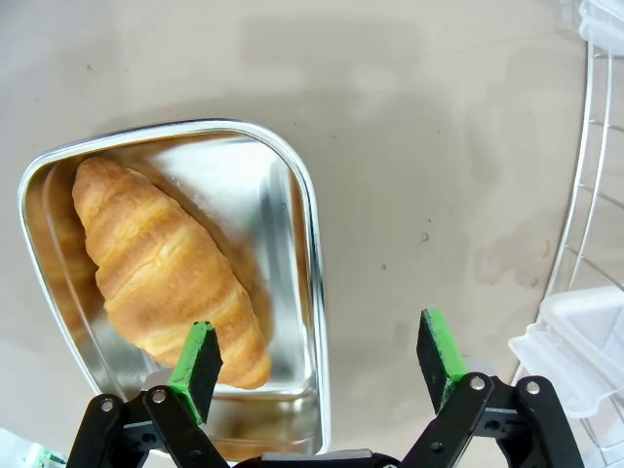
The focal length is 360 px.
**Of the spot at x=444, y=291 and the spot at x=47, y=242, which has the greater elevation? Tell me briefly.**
The spot at x=47, y=242 is higher.

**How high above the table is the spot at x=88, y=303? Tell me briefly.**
It's 33 mm up.

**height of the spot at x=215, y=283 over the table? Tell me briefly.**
It's 30 mm up.

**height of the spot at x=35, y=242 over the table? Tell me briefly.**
It's 53 mm up.

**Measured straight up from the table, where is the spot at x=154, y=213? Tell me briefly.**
Its height is 25 mm.

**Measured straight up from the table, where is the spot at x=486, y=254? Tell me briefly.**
Its height is 0 mm.

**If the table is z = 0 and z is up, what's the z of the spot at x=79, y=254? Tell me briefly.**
It's 28 mm up.

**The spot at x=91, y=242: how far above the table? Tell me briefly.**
Its height is 34 mm.

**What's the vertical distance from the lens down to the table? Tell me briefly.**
The camera is at 161 mm.

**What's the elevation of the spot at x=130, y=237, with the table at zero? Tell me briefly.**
It's 35 mm up.

